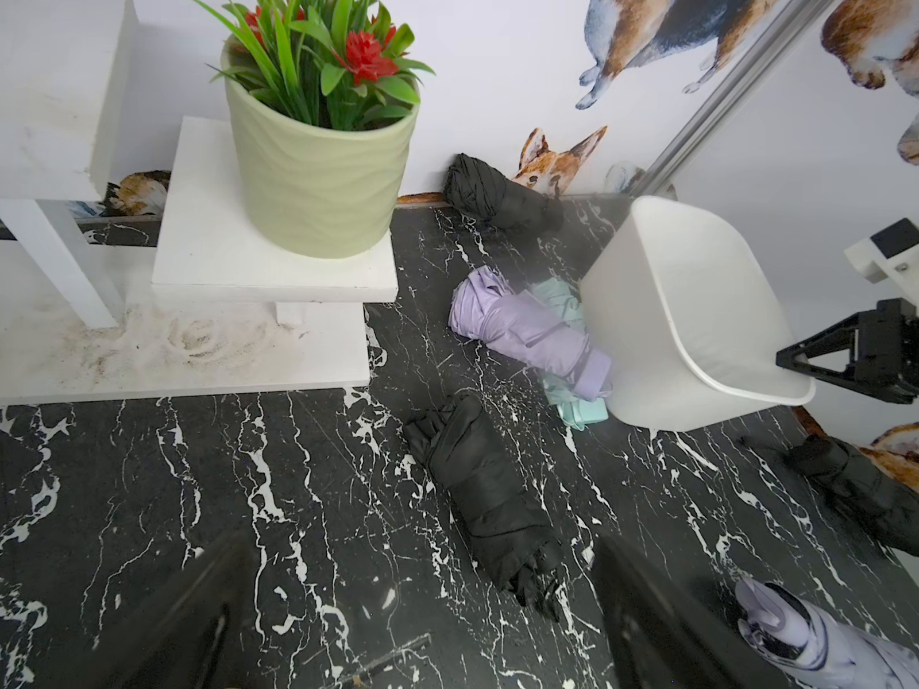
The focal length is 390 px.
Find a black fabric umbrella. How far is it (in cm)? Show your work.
Location: (454, 438)
Edges: (466, 529), (526, 494)
Span in the image = √((526 - 466)² + (529 - 494)²) = 69 px
Actual span ≈ 5.9 cm
Distance from the camera = focal length × actual span / span in the image = 390 × 5.9 / 69 = 33.3 cm
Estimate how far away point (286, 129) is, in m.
0.179
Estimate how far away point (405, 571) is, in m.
0.329
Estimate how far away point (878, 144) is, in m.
0.480
